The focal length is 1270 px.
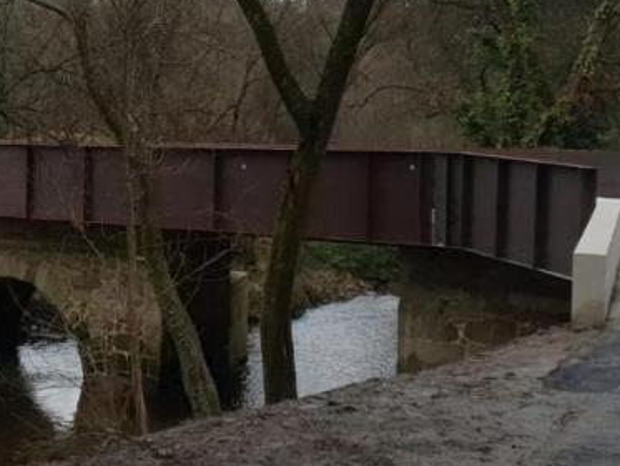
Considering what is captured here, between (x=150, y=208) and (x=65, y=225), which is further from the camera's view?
(x=65, y=225)

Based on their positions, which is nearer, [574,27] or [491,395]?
[491,395]

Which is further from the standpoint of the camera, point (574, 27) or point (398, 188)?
point (574, 27)

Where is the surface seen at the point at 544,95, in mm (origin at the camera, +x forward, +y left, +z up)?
(31324, -5548, 3313)

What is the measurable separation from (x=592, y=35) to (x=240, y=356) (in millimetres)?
11652

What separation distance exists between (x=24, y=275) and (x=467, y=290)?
415 inches

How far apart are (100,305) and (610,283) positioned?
37.9 ft

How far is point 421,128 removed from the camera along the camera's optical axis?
126ft

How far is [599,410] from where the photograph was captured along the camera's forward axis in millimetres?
8365

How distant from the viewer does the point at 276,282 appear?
13.9 meters

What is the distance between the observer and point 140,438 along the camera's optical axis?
7762mm

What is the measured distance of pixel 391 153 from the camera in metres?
17.6

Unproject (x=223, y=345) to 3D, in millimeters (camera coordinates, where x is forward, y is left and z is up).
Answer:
(26012, 1776, -2284)

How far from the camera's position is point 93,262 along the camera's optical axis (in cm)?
2310

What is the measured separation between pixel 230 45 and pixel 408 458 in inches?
658

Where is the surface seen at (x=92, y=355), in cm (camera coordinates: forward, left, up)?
(1674, 289, -163)

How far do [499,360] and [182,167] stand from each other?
9.40 meters

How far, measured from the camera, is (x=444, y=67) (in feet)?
113

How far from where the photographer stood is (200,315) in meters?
25.4

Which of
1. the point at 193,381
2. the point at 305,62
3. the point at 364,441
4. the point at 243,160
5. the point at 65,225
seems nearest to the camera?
the point at 364,441

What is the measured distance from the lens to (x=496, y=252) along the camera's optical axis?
50.9ft

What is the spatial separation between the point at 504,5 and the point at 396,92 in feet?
18.2

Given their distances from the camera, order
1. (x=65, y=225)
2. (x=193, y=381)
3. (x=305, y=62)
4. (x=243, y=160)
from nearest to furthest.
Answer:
(x=193, y=381) → (x=243, y=160) → (x=65, y=225) → (x=305, y=62)
